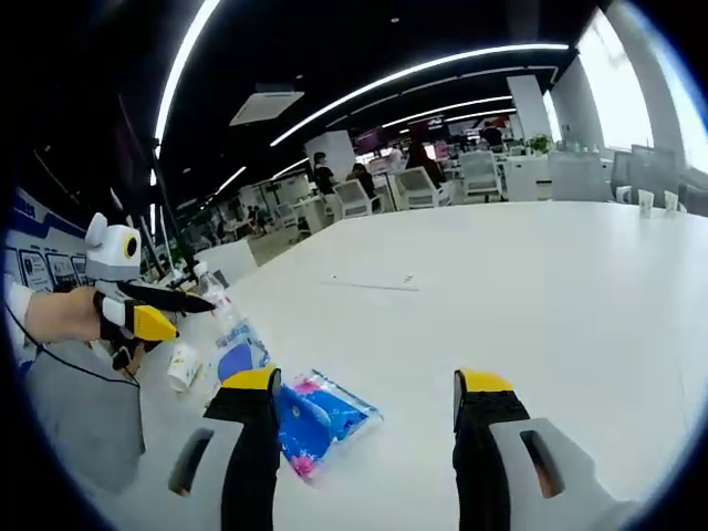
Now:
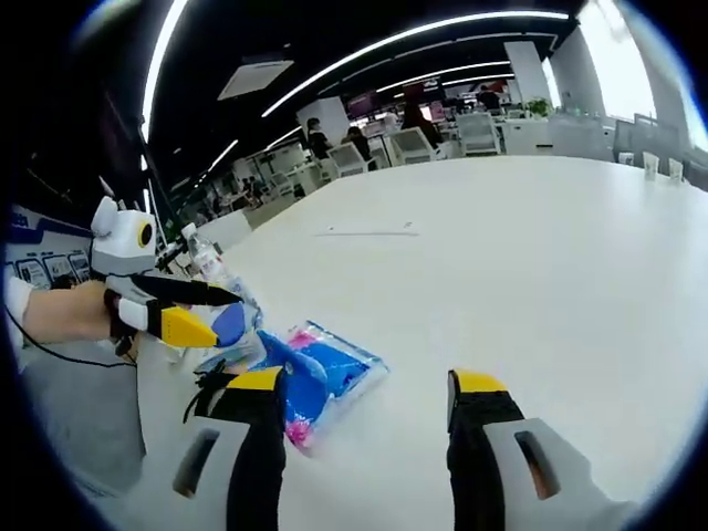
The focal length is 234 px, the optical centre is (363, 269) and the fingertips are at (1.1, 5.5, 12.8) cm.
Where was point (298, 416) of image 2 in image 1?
[303, 452]
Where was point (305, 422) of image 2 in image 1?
[310, 457]
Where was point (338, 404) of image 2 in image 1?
[340, 445]
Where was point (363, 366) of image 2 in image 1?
[361, 415]
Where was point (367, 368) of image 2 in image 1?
[365, 417]
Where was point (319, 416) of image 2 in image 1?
[323, 455]
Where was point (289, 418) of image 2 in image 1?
[295, 454]
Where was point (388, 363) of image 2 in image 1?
[383, 413]
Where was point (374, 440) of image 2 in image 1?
[369, 476]
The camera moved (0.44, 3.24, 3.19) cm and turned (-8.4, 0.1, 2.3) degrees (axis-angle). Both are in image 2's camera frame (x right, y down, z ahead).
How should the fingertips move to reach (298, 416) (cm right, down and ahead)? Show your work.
Same point in image 1: (303, 452)
Lens distortion: too large to triangulate
Depth ≈ 16.6 cm
Right of the camera ≈ -5.6 cm
Down from the camera ≈ 12.7 cm
Offset = (right, down, depth) − fingertips = (-5.6, 12.7, 16.6) − (1.1, 5.5, 12.8) = (-6.7, 7.2, 3.8) cm
Would the fingertips close on that exact spot? no
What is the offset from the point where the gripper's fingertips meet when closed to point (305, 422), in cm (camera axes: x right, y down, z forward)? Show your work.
Same point in image 1: (310, 457)
Lens distortion: too large to triangulate
Depth ≈ 15.8 cm
Right of the camera ≈ -4.8 cm
Down from the camera ≈ 12.6 cm
Offset = (right, down, depth) − fingertips = (-4.8, 12.6, 15.8) − (1.1, 5.5, 12.8) = (-5.9, 7.1, 3.0) cm
Would the fingertips close on that exact spot? no
